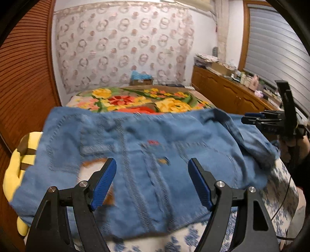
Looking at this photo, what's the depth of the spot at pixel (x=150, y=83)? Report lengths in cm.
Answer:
168.5 centimetres.
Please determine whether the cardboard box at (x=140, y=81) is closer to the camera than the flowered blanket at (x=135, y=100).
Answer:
No.
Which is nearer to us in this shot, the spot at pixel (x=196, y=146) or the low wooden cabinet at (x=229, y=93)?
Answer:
The spot at pixel (x=196, y=146).
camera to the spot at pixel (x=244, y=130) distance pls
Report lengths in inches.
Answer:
12.6 inches.
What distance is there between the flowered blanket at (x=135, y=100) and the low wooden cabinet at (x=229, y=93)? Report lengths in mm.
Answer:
1235 millimetres.
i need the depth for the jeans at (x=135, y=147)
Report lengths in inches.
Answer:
7.5 inches.
